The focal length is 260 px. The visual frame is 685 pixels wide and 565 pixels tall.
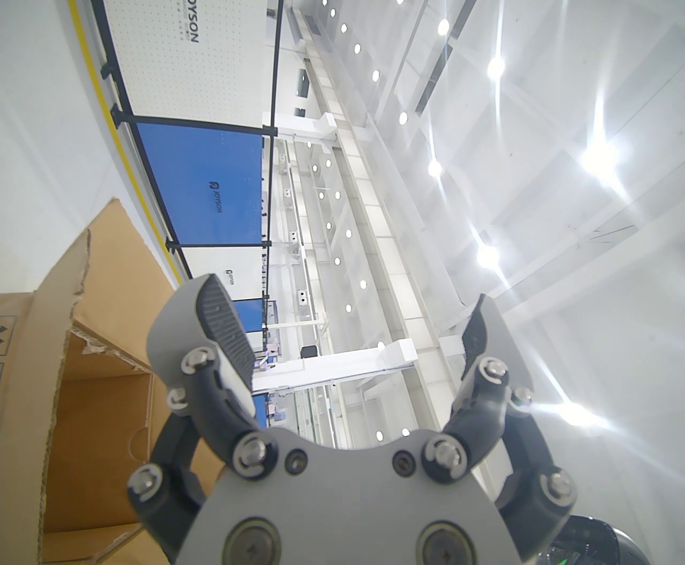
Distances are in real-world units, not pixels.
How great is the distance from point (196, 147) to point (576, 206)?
4445 millimetres

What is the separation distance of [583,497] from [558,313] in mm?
2501

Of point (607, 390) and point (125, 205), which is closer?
point (125, 205)

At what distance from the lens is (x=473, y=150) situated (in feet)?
14.436

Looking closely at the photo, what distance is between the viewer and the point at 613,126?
2.670m

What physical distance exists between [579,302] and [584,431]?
5.584 feet

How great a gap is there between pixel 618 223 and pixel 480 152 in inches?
90.12

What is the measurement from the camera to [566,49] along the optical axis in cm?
283.7

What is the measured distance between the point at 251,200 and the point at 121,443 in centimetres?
252.4

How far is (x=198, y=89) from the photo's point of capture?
1717 millimetres

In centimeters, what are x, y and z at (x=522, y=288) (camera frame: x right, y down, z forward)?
(279.2, 10.8, 409.2)

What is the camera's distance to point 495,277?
13.946 ft

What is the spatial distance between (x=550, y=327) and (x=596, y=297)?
74.6 cm

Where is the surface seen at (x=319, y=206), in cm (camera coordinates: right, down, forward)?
(-99.3, -248.2, 839.7)

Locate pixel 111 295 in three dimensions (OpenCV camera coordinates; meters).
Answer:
(-0.278, 0.015, 0.284)

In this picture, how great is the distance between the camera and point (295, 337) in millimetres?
7032

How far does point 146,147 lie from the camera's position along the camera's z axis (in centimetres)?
191.9

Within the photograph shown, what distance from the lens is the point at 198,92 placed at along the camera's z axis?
5.676 ft

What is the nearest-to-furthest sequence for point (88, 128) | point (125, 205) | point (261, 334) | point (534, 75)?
point (88, 128)
point (125, 205)
point (534, 75)
point (261, 334)

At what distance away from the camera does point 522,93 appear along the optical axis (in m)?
3.482

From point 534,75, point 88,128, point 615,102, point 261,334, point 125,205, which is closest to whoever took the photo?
point 88,128

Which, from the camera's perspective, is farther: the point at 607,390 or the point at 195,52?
the point at 607,390
